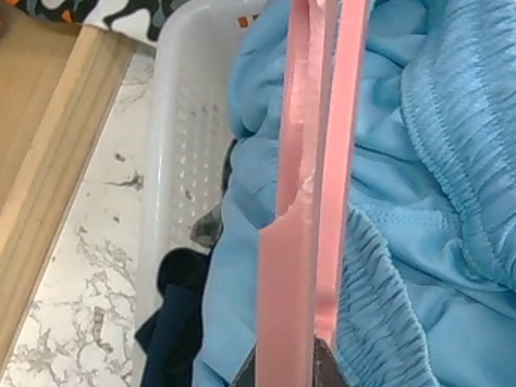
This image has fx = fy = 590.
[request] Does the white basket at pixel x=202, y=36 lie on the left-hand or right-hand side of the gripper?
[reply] Left.
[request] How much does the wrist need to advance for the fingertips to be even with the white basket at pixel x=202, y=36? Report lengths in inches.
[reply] About 11.9in.
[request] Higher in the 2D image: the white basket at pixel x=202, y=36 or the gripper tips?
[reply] The white basket at pixel x=202, y=36.
